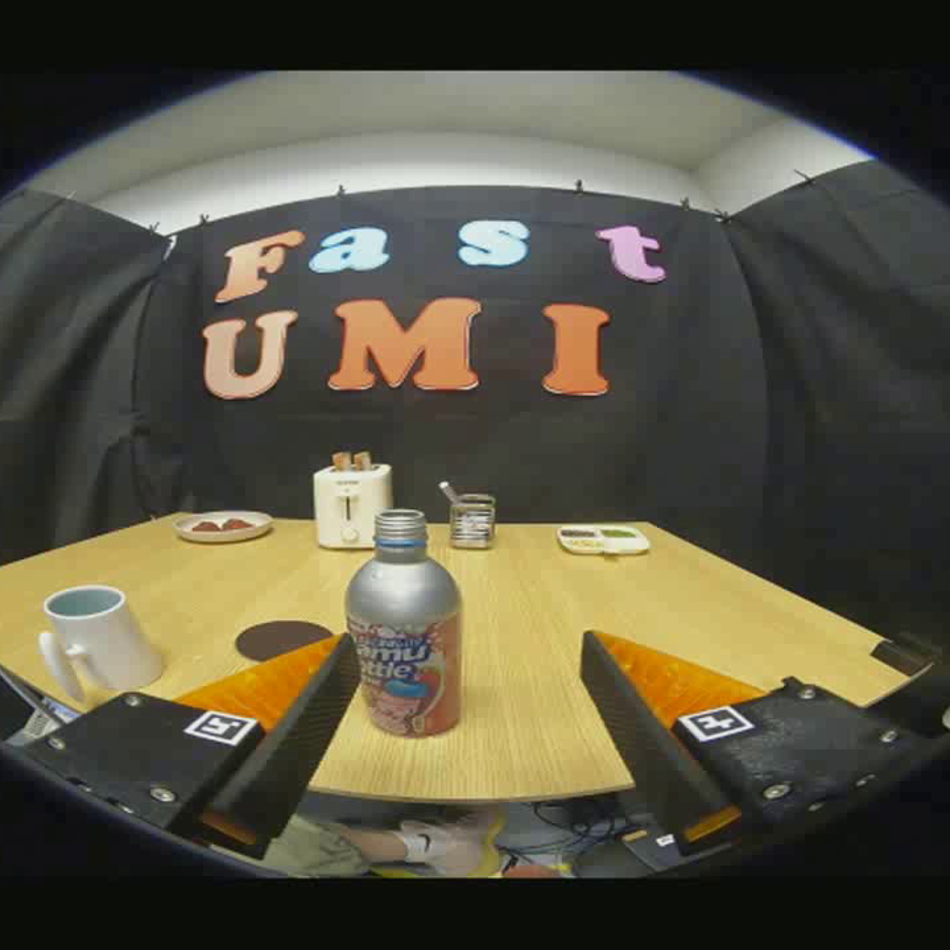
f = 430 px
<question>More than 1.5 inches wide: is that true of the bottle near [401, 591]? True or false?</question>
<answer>true</answer>
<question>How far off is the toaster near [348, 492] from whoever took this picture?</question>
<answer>0.683 meters.</answer>
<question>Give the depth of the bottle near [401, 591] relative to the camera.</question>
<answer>Somewhere near 0.202 meters.</answer>
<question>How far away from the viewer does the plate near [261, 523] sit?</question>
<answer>Estimated at 0.819 meters.</answer>
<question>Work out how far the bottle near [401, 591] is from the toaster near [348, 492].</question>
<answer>They're about 0.507 meters apart.</answer>
